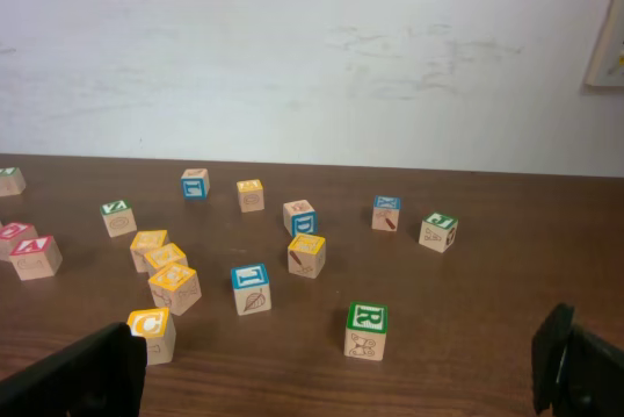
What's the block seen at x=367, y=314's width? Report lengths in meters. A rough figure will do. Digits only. 0.03
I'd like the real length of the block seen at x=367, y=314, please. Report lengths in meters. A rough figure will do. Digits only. 0.04
